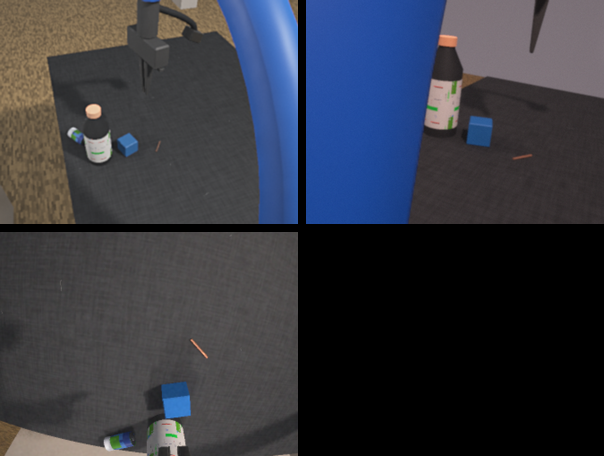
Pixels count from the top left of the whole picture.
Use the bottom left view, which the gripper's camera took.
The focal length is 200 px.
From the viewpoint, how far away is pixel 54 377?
289 millimetres

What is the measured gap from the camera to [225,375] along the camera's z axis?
282 mm

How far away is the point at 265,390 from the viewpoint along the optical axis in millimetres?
293

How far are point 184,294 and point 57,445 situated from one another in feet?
2.481

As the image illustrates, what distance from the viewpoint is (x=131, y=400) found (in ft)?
0.991

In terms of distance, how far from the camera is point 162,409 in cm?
30.7

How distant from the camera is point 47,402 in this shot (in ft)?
1.013

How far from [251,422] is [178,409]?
16.8 centimetres

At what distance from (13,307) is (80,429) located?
9.24 inches

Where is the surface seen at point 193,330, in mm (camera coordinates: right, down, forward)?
(57, -17, 258)

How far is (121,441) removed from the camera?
30.8 cm

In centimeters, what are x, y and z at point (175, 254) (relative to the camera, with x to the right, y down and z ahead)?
(3.1, -10.4, 22.2)

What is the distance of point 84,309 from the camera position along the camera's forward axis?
24.9cm
